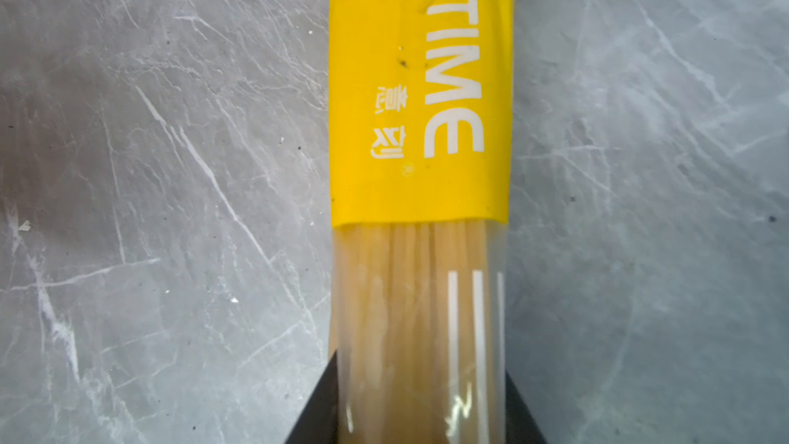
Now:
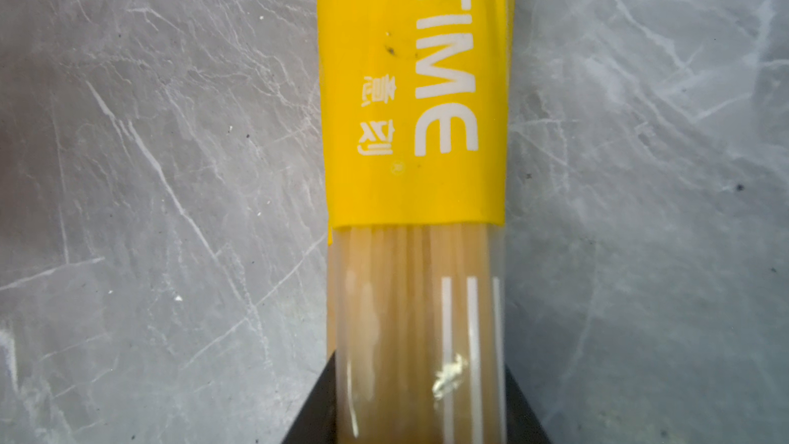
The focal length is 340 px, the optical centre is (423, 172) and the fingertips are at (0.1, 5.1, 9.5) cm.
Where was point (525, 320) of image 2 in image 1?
[568, 333]
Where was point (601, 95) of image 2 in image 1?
[643, 125]
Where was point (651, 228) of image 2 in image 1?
[688, 253]
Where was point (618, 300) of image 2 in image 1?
[656, 318]
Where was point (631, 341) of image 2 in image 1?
[667, 356]
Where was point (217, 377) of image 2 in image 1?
[274, 375]
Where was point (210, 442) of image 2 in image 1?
[268, 435]
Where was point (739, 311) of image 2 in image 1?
[768, 333]
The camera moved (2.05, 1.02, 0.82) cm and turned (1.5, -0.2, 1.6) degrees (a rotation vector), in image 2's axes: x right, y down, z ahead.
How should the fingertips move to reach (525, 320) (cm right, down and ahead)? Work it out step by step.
Match in image 1: (568, 333)
Lens distortion: small
Corrected for the turn = (568, 333) rotated by (-1.5, 0.2, -1.6) degrees = (576, 340)
Parallax in x = 576 - 525 = 51 px
Pixels from centre = 576 - 423 = 153 px
Depth = (focal length × move right - pixels from centre × move ahead) / parallax = (340 × 2.05 - 153 × 0.82) / 51 = (697 - 125.46) / 51 = 571.54 / 51 = 11.2 cm
Right of the camera ≈ 3.4 cm
Down from the camera ≈ 4.5 cm
Offset = (right, down, depth) - fingertips = (3.4, 4.5, 11.2) - (0.1, 5.1, 9.5) = (3.3, -0.6, 1.7) cm
Would closing now pinch that exact spot? no
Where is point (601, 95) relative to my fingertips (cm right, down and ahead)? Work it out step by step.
Match in image 1: (643, 125)
Lens distortion: small
Corrected for the turn = (643, 125) rotated by (-1.5, 0.2, -1.6) degrees = (643, 128)
Parallax in x = 643 - 601 = 42 px
Pixels from centre = 643 - 423 = 220 px
Depth = (focal length × move right - pixels from centre × move ahead) / parallax = (340 × 2.05 - 220 × 0.82) / 42 = (697 - 180.4) / 42 = 516.6 / 42 = 12.3 cm
Right of the camera ≈ 6.4 cm
Down from the camera ≈ -2.6 cm
Offset = (right, down, depth) - fingertips = (6.4, -2.6, 12.3) - (0.1, 5.1, 9.5) = (6.3, -7.7, 2.8) cm
Would closing now pinch that exact spot? no
